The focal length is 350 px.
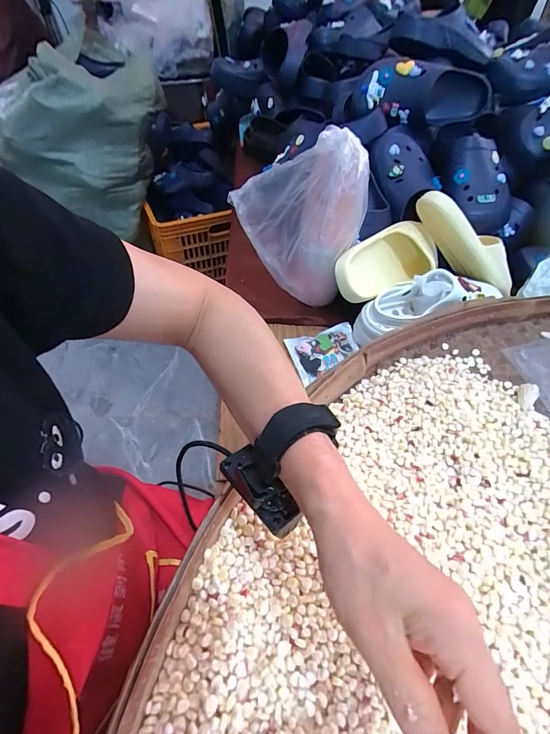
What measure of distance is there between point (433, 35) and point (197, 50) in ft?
4.607

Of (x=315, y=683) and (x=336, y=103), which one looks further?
(x=336, y=103)

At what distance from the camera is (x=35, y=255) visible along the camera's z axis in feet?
0.589

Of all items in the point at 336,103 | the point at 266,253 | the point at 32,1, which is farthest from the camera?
the point at 32,1

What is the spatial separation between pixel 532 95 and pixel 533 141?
0.227 m

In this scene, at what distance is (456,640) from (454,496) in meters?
0.283

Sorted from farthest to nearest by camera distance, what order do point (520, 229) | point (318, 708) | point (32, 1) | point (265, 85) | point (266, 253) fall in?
point (32, 1) → point (265, 85) → point (520, 229) → point (266, 253) → point (318, 708)

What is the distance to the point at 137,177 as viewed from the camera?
3.420 feet

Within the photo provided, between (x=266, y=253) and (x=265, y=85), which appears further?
(x=265, y=85)

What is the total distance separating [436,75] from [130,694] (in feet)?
3.360

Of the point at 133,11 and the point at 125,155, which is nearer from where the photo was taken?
the point at 125,155

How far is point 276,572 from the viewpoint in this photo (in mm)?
342

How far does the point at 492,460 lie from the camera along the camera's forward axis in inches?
16.44

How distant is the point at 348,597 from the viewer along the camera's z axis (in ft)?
0.545

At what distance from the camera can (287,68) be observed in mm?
849

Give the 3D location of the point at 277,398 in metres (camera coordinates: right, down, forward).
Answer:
(0.001, 0.021, 0.237)

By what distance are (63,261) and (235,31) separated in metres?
1.502

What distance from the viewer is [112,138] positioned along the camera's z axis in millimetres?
978

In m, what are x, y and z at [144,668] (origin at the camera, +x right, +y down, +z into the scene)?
(-0.104, 0.241, 0.282)

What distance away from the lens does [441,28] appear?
2.419 feet

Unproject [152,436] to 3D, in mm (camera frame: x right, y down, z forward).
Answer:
(-396, 224, 1140)

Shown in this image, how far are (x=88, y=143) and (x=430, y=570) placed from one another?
1.234 metres

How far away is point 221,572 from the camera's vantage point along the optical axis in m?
0.330
